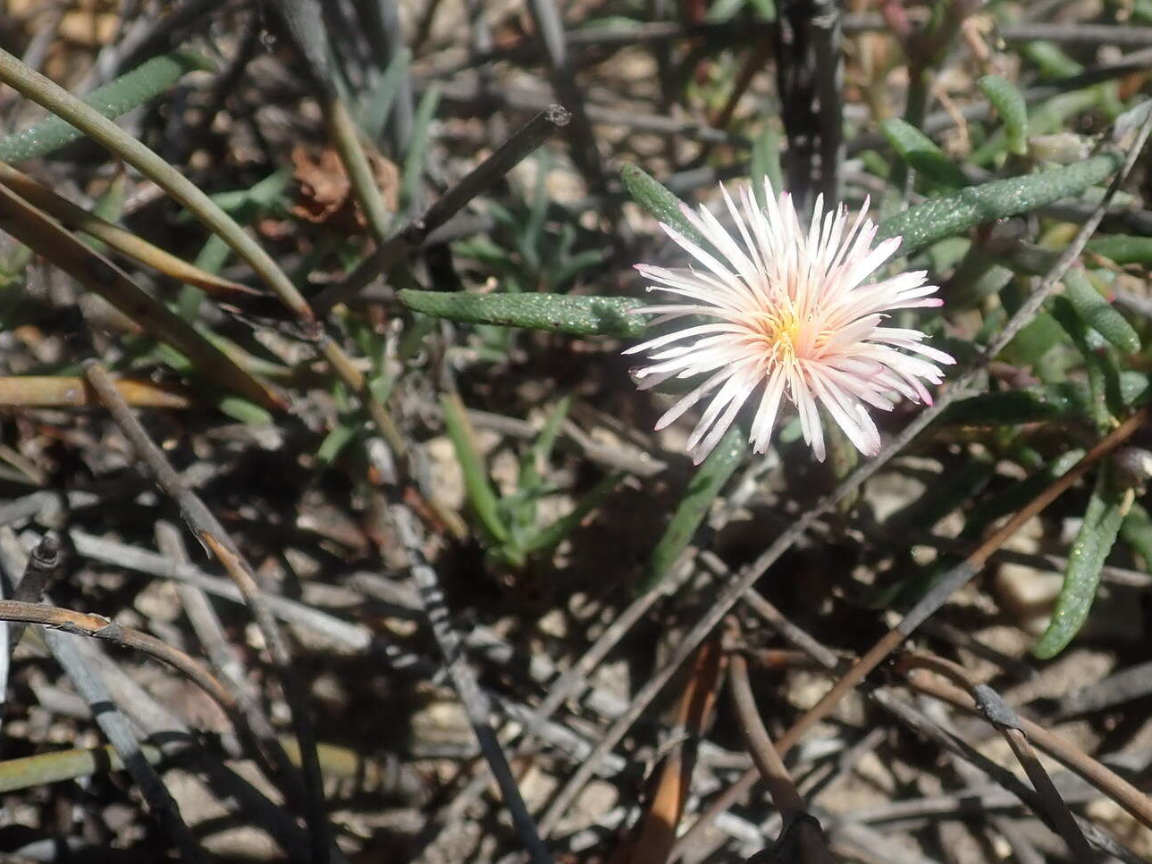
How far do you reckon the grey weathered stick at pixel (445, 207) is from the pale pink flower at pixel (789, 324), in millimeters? The distance is about 28 millimetres.
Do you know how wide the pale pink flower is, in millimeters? Something like 22 millimetres.
